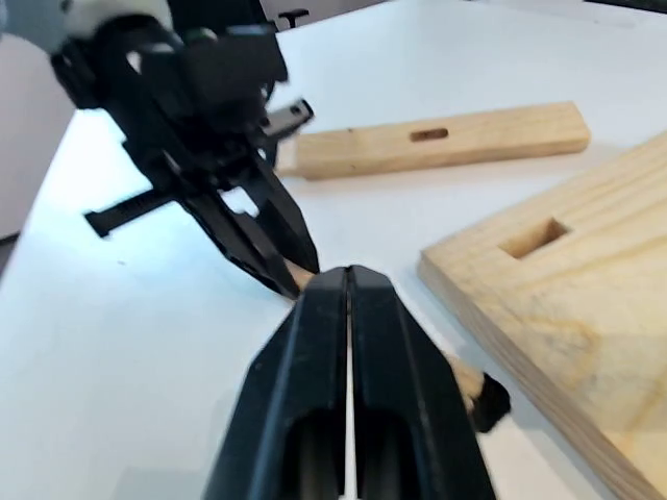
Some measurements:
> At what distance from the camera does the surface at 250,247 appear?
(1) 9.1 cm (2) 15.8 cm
(2)
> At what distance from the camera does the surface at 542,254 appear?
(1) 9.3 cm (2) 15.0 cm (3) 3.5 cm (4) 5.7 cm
(2)
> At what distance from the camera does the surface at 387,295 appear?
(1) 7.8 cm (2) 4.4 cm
(1)
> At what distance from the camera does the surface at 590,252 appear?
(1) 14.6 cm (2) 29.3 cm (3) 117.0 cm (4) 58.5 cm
(1)
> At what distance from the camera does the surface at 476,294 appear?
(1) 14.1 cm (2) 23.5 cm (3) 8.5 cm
(1)
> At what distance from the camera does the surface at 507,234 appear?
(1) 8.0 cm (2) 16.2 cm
(2)
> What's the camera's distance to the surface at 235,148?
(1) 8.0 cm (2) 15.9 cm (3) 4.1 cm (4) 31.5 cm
(2)
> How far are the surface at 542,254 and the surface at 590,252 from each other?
2.0 cm
